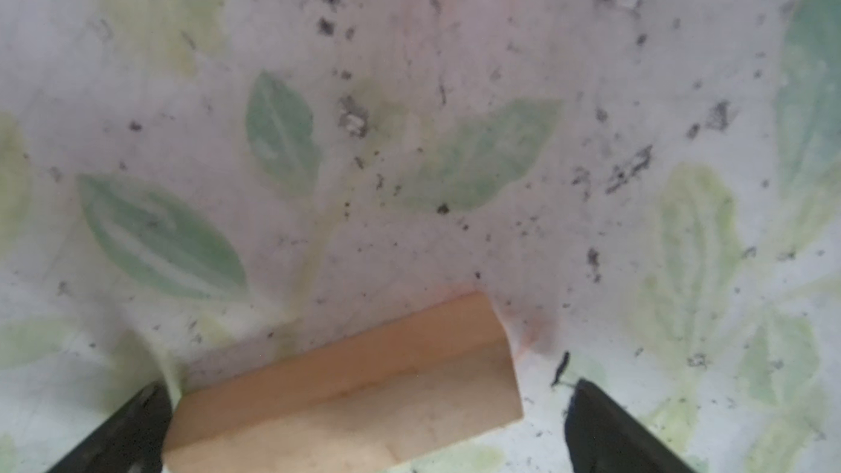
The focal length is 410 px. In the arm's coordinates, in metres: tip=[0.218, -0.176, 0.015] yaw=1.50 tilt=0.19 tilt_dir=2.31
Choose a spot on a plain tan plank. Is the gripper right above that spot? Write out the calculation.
Plain tan plank: pixel (344, 412)
Going straight down, the gripper lands at: (367, 412)
Gap right in the picture ~ -0.005 m
Gap up in the picture ~ 0.007 m
Picture right, in the arm's axes = (cos(yaw), sin(yaw)) = (cos(1.50), sin(1.50)) = (0.071, 0.997)
Picture up, in the arm's axes = (-sin(yaw), cos(yaw)) = (-0.997, 0.071)
Move = gap right * picture right + gap up * picture up = -0.005 * (0.071, 0.997) + 0.007 * (-0.997, 0.071) = (-0.007, -0.004) m
Target = tip + move = (0.218, -0.176) + (-0.007, -0.004) = (0.211, -0.180) m
Length of the move = sqrt((-0.007)**2 + (-0.004)**2) = 0.008 m
Lined up (within 0.02 m)? 0.008 < 0.02, so yes
